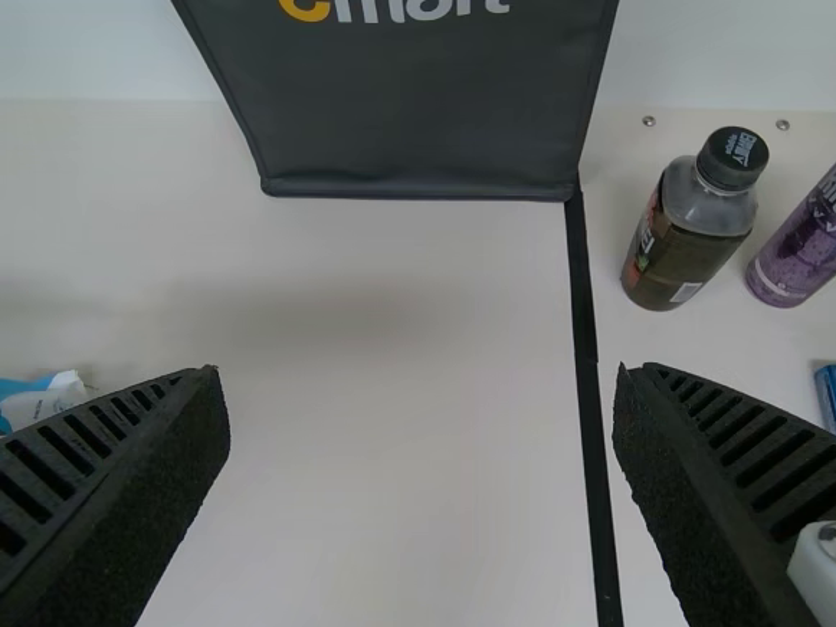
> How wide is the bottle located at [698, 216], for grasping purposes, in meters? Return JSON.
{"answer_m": 0.068}
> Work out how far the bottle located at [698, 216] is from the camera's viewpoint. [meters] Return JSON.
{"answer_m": 0.383}
